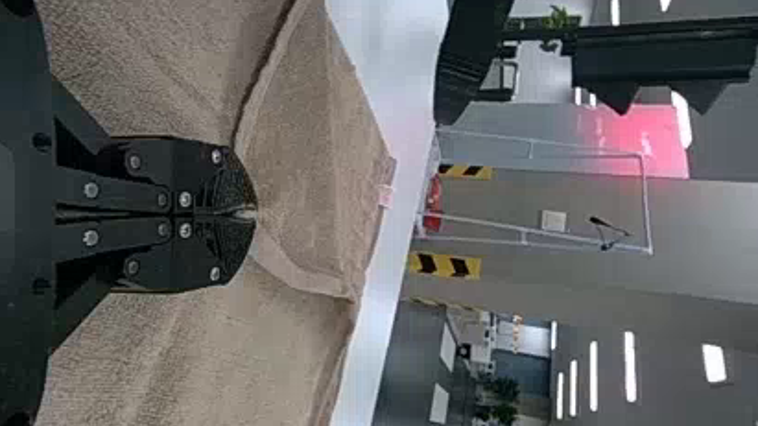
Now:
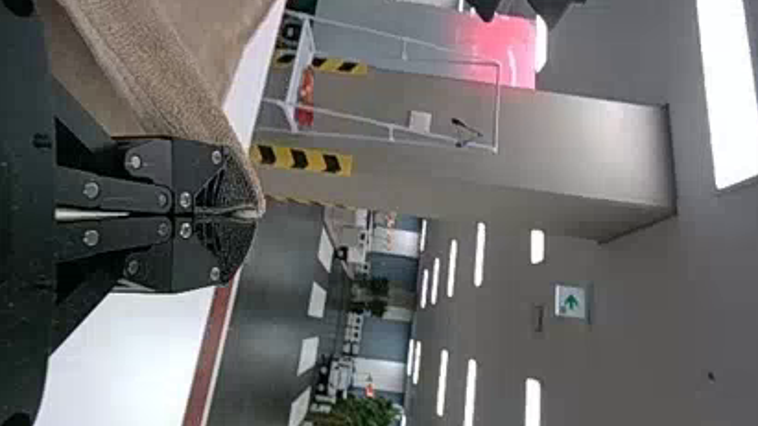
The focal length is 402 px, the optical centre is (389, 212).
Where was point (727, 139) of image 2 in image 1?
out of view
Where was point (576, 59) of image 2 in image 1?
[735, 138]
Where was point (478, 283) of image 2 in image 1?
[632, 398]
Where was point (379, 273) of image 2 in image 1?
[505, 375]
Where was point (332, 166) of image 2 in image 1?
[461, 270]
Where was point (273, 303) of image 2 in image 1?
[396, 407]
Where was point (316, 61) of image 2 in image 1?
[442, 168]
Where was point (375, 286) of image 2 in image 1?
[502, 389]
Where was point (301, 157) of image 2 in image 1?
[429, 262]
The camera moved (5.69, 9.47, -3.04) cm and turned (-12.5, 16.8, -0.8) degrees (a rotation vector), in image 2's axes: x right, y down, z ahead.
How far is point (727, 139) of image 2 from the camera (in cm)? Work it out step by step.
Match in image 1: out of view, so can't triangulate
Depth ≈ 197.8 cm
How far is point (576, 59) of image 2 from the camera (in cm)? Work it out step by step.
Match in image 1: (735, 138)
Lens distortion: small
Corrected for the turn = (735, 138) rotated by (12.5, -16.8, 0.8) degrees = (581, 68)
Parallax in y = 68 - 59 = 9 px, too small to triangulate
Depth ≈ 392.7 cm
